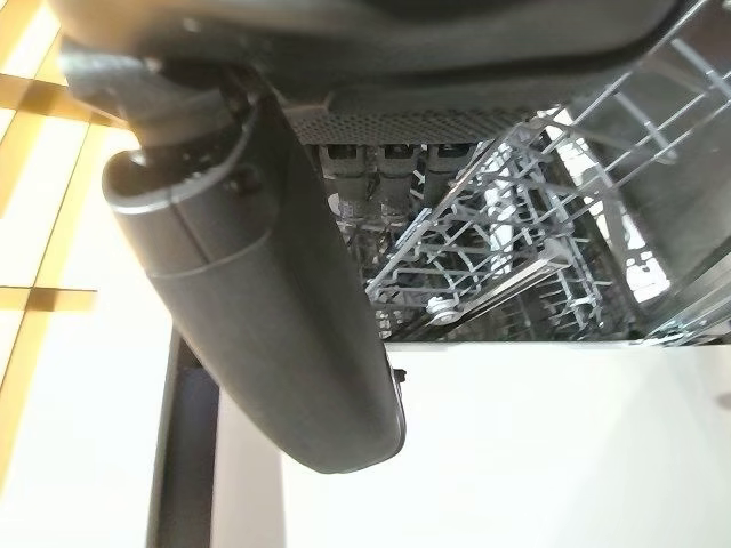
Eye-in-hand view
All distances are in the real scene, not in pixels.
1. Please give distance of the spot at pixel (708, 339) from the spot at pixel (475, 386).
roughly 375 mm
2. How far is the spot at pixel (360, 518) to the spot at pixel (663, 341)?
roughly 443 mm
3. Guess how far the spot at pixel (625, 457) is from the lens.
roughly 319 mm
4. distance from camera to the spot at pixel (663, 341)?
roughly 434 mm
